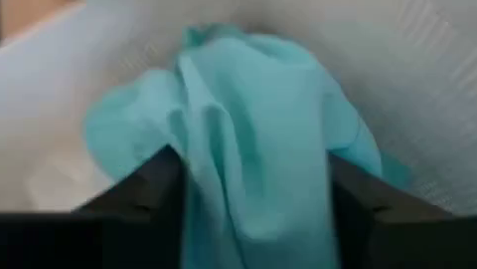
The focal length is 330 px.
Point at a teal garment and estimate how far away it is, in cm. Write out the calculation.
Location: (254, 149)
Edges: (185, 211), (339, 86)
Size in pixels = sqrt((339 - 185)^2 + (211 - 86)^2) = 198 px
Actual size: about 5.5 cm
Distance = focal length * actual size / size in pixels = 330 * 5.5 / 198 = 9.2 cm
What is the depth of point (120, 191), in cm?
6.4
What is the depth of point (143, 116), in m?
0.097
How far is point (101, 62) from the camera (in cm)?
20.7
